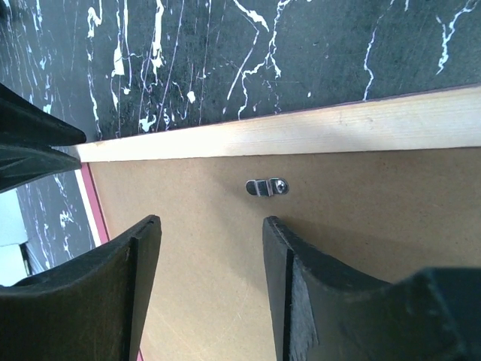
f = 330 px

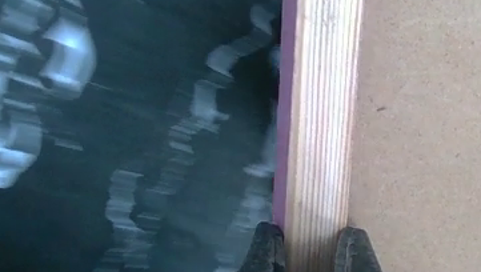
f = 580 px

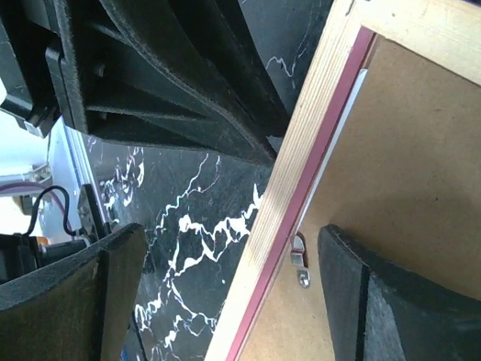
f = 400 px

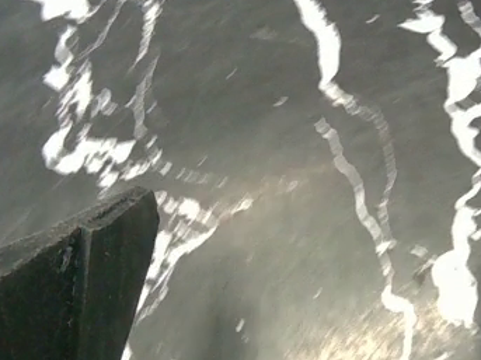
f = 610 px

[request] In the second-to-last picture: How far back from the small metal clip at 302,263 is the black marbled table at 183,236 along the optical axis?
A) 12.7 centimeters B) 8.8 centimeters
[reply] A
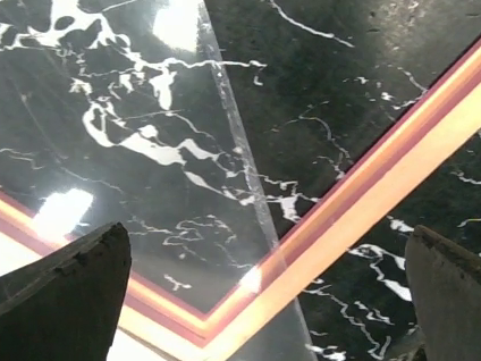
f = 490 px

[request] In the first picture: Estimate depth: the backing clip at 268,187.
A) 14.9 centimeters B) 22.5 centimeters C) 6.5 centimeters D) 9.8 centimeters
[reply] A
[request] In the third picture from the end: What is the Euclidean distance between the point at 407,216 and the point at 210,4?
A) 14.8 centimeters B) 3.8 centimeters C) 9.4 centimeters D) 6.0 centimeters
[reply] C
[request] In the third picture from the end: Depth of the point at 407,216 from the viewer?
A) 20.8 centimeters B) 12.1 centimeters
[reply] B
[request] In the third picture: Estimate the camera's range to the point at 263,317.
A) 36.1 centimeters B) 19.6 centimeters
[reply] B
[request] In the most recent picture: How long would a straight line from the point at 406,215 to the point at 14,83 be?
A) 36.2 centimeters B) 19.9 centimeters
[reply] B
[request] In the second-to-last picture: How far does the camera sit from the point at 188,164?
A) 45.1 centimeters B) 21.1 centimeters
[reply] B
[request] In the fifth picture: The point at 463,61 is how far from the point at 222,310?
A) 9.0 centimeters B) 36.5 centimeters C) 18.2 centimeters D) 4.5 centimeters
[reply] C
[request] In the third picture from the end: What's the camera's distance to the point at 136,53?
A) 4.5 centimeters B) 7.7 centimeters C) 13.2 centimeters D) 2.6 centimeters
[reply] C
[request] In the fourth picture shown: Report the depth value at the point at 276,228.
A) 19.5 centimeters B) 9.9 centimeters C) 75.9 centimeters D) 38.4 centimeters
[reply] A
